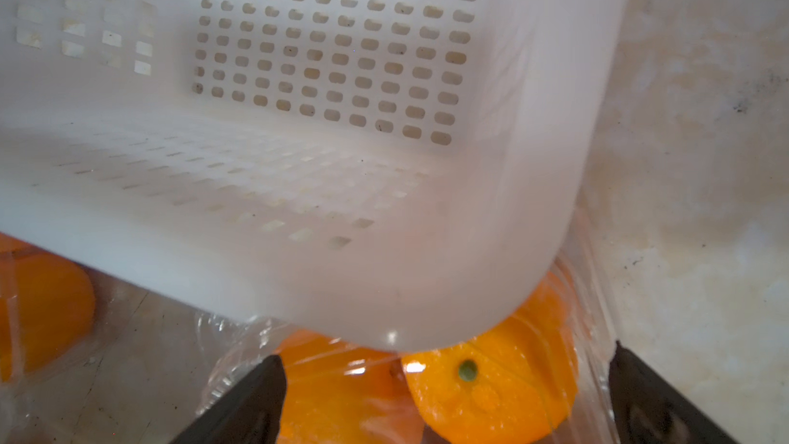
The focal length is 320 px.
Prompt: Would the tool's pointing direction hit within 2 cm of the orange located at (495, 387)?
Response: no

Prompt: L/R offset to the white basket located at (286, 107) from the tips? A rough figure will do.
Response: 10 cm left, approximately.

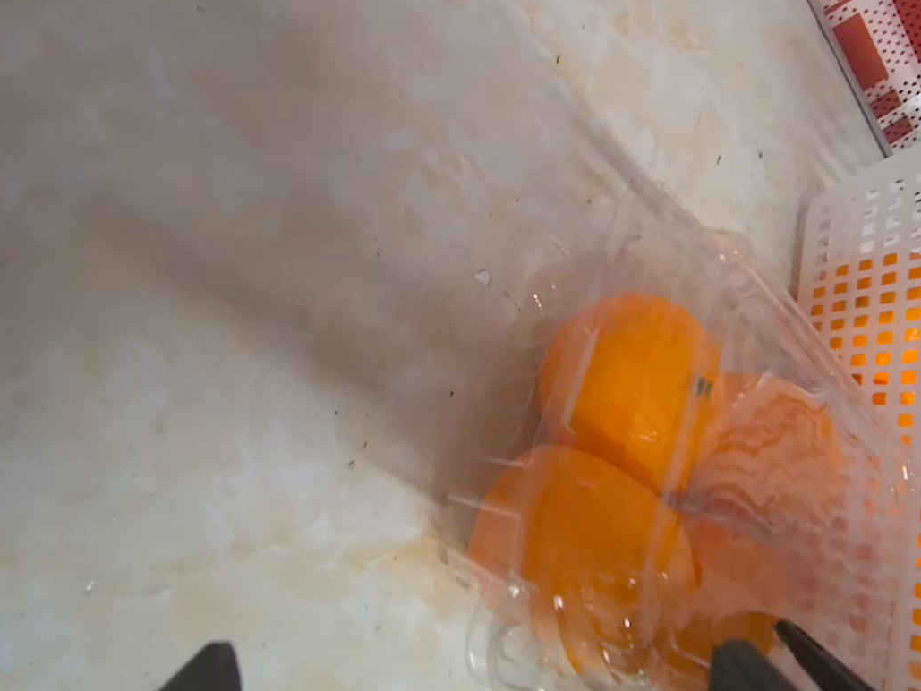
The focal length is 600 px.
Prompt: Would the tool's pointing direction hit within 3 cm of the orange located at (634, 357)?
Response: no

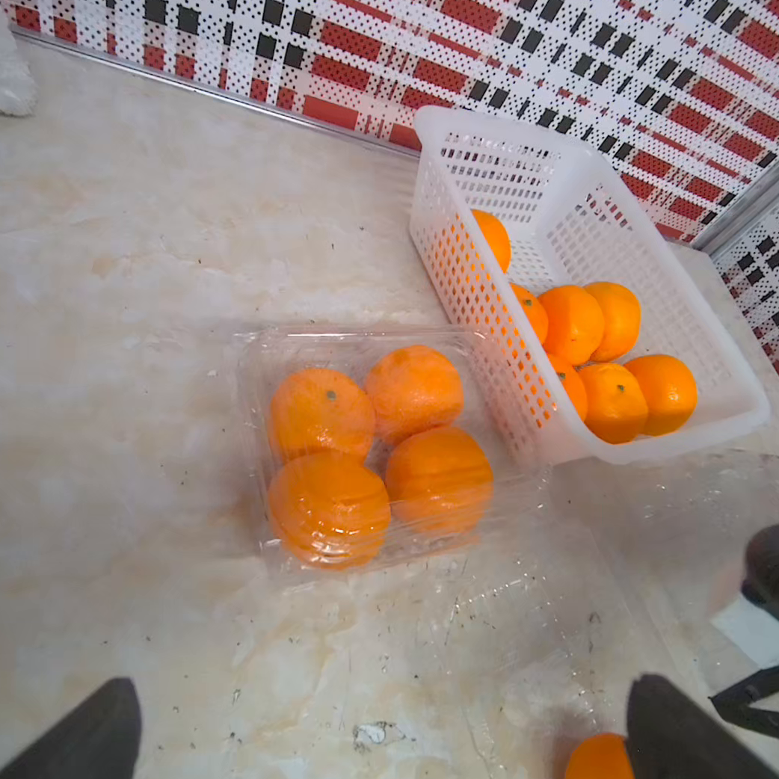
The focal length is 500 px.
Prompt: Would the tool's pointing direction hit within 5 cm of the orange located at (327, 502)?
Response: no

